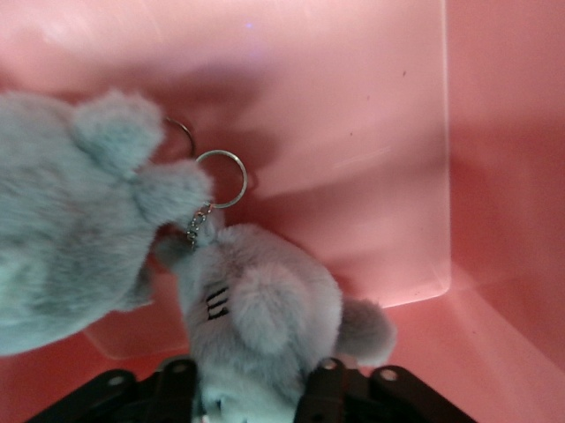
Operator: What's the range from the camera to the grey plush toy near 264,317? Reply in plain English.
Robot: Roughly 0.114 metres from the viewpoint.
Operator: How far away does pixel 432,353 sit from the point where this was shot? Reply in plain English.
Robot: Approximately 0.173 metres.
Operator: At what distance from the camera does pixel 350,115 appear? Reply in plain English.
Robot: It's roughly 0.140 metres from the lens.
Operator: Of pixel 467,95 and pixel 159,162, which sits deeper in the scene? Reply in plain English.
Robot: Pixel 159,162 is deeper.
